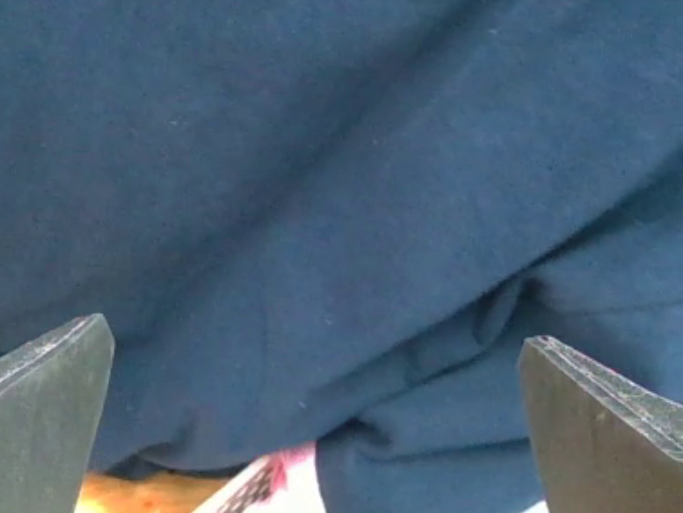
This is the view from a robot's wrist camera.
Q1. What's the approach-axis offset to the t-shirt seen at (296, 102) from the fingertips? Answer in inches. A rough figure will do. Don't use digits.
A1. Five inches.

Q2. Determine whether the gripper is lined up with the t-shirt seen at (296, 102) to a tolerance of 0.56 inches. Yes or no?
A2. No.

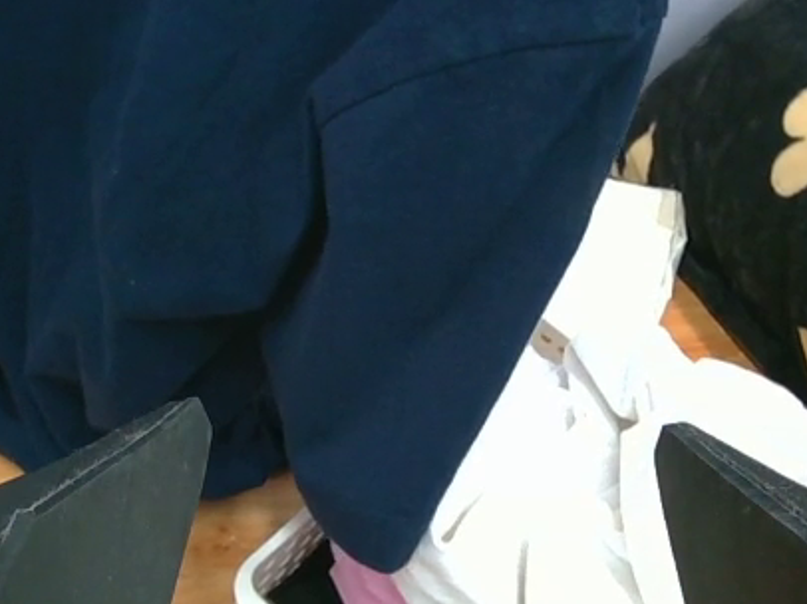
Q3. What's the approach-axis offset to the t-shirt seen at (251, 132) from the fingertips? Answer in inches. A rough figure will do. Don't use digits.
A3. Five inches.

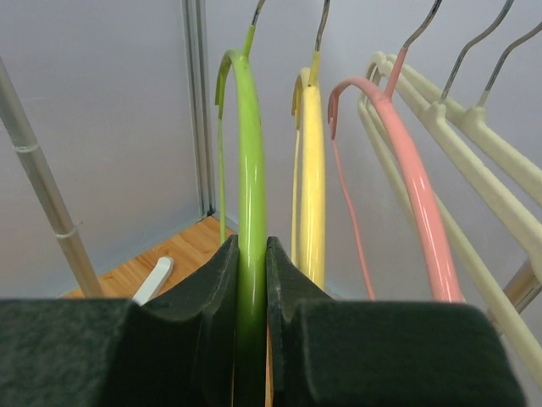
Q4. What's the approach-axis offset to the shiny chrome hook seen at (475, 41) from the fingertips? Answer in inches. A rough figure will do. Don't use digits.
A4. Eleven inches.

